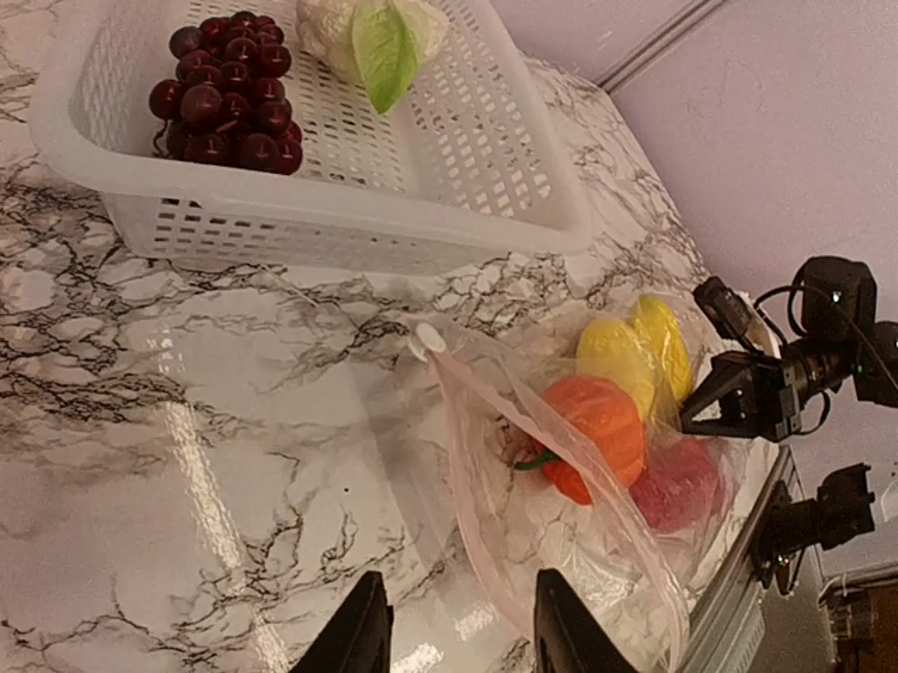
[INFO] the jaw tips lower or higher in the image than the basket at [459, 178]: Lower.
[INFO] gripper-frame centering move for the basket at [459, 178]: Left: 0.1 centimeters, up: 6.2 centimeters.
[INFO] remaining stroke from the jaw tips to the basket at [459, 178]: 26.4 centimeters.
